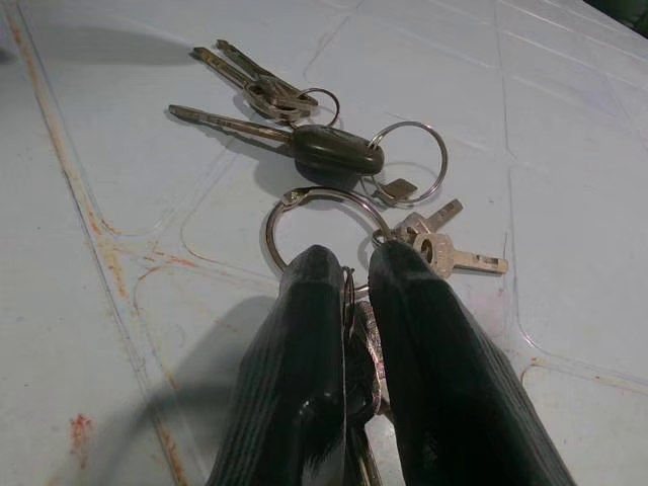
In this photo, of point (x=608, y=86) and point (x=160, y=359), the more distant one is point (x=608, y=86).
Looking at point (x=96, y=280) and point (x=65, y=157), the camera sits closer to point (x=96, y=280).
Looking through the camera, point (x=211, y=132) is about 15.9 centimeters away.
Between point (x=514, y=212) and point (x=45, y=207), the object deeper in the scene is point (x=514, y=212).
